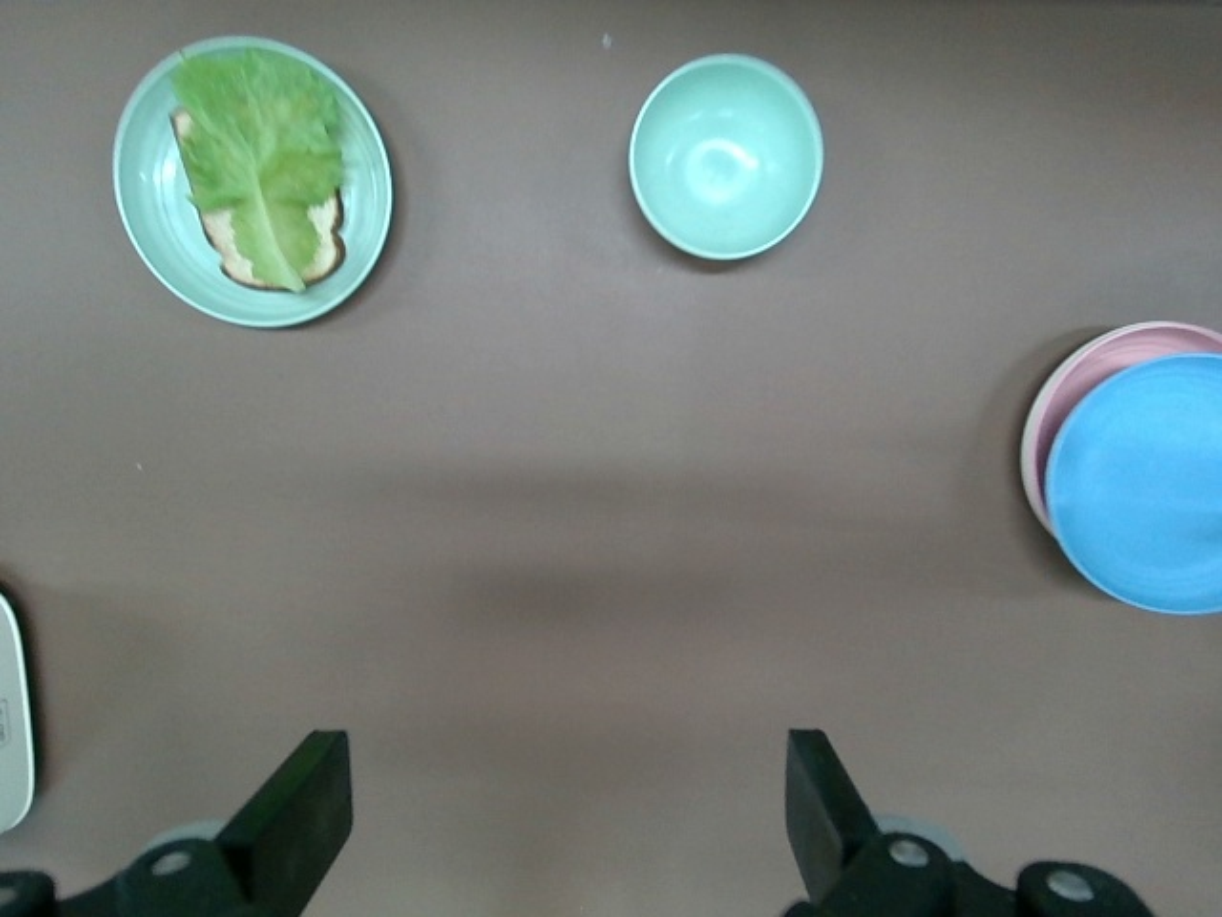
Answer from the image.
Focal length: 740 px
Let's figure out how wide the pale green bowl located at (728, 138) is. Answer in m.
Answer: 0.141 meters
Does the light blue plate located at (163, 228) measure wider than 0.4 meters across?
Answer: Nope
